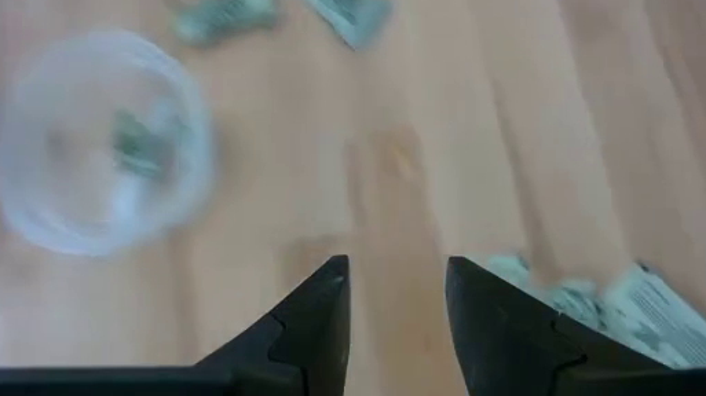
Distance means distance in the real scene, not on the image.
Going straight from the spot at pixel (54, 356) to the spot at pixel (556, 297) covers 10.7in.
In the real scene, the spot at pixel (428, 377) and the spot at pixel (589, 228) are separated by 4.3in, point to point.
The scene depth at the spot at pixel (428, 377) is 8.7in.
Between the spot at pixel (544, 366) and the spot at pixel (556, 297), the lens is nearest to the spot at pixel (544, 366).
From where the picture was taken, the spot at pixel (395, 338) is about 8.9in away.
